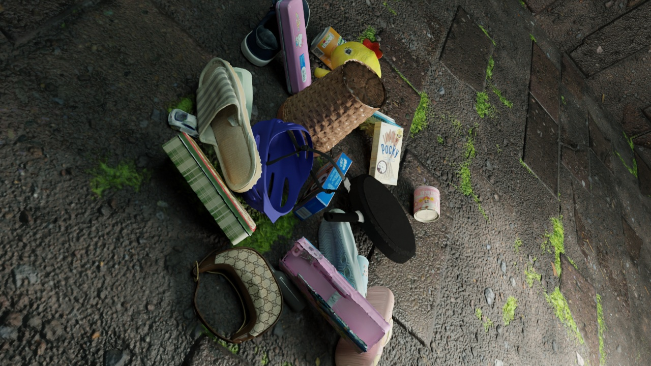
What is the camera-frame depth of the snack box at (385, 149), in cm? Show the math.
Edges: (389, 123), (381, 183)
Real size across the line of sight ≈ 15.2 cm
Apparent size = √((389 − 381)² + (183 − 123)²) = 61 px
Focal length ≈ 470 px
Depth = focal length × real size / apparent size = 470 × 15.2 / 61 = 117.1 cm
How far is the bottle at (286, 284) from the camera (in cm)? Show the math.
Edges: (267, 262), (302, 310)
Real size across the line of sight ≈ 11.0 cm
Apparent size = √((302 − 267)² + (310 − 262)²) = 59 px
Depth = focal length × real size / apparent size = 470 × 11.0 / 59 = 87.6 cm
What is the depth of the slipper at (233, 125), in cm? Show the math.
Edges: (212, 58), (243, 192)
Real size across the line of sight ≈ 24.7 cm
Apparent size = √((243 − 212)² + (192 − 58)²) = 138 px
Depth = focal length × real size / apparent size = 470 × 24.7 / 138 = 84.1 cm
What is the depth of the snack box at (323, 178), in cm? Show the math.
Edges: (344, 153), (303, 220)
Real size across the line of sight ≈ 16.7 cm
Apparent size = √((344 − 303)² + (220 − 153)²) = 79 px
Depth = focal length × real size / apparent size = 470 × 16.7 / 79 = 99.4 cm
